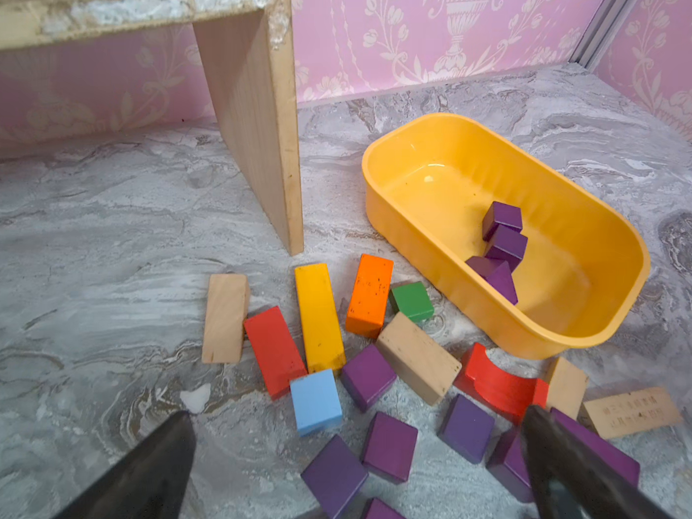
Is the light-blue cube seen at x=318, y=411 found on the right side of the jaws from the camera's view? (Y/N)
N.
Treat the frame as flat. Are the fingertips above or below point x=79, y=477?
In the frame, the fingertips are above point x=79, y=477.
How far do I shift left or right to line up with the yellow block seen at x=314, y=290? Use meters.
From here, 0.038m left.
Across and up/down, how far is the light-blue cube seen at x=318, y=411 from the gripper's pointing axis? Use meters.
Move the gripper 0.027m left and 0.109m down.
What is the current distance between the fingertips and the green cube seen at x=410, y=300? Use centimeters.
20.0cm, roughly.
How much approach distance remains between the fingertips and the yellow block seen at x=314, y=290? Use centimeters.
17.2cm forward.
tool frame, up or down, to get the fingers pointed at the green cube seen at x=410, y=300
It's down in the gripper's frame.
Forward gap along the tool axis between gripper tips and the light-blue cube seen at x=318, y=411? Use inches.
I'd say 3.3in.
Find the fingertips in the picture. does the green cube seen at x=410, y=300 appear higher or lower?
The green cube seen at x=410, y=300 is higher in the picture.
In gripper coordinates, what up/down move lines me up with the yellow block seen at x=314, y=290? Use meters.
Shift 0.081m down.
